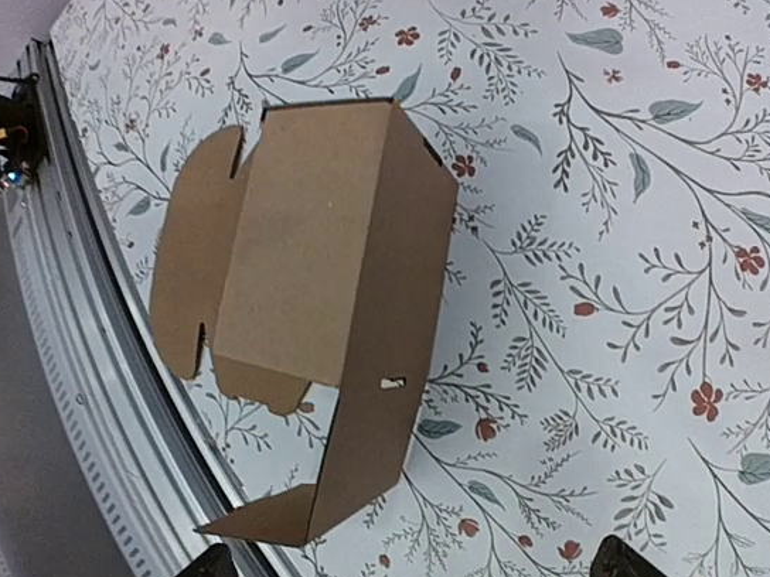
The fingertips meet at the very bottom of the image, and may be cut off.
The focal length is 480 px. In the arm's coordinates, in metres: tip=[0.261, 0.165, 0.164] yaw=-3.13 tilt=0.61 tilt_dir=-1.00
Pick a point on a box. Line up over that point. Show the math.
Box: pixel (300, 262)
Where the gripper would land: (518, 442)
Offset right in the image ≈ -0.061 m
Offset up in the image ≈ 0.081 m
Image right, in the arm's axes = (cos(yaw), sin(yaw)) = (cos(-3.13), sin(-3.13)) = (-1.000, -0.012)
Image up, in the arm's axes = (-sin(yaw), cos(yaw)) = (0.012, -1.000)
Move = offset right × image right + offset up × image up = -0.061 × (-1.000, -0.012) + 0.081 × (0.012, -1.000) = (0.062, -0.080) m
Target = tip + move = (0.261, 0.165) + (0.062, -0.080) = (0.323, 0.085) m
Distance to move = √(0.062² + (-0.080)²) = 0.101 m
Lined up before moving (within 0.02 m)? 0.101 ≥ 0.02, so no
